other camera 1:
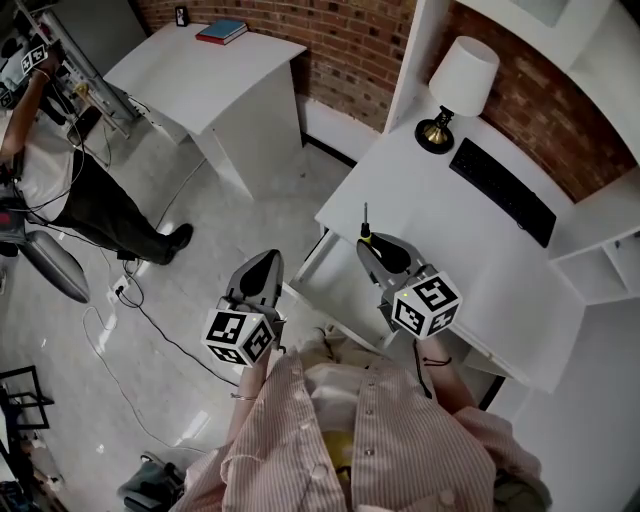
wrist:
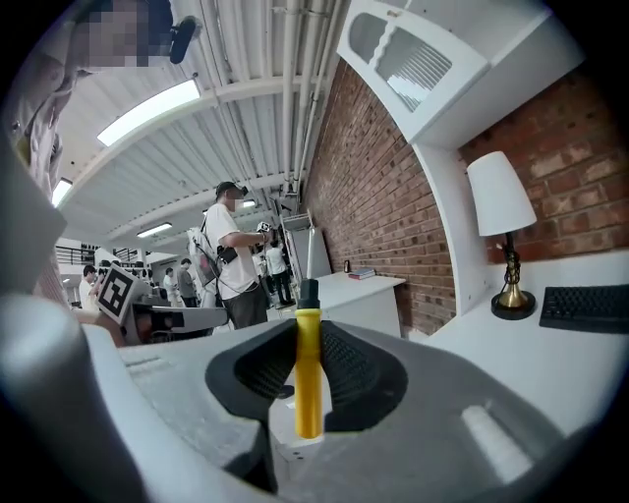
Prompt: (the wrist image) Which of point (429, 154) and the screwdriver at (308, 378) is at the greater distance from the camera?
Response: Point (429, 154).

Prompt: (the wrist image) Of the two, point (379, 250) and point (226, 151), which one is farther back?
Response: Point (226, 151).

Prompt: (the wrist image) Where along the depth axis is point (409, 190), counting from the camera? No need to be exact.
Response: 701 millimeters.

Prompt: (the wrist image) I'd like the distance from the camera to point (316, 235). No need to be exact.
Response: 2381 millimeters.

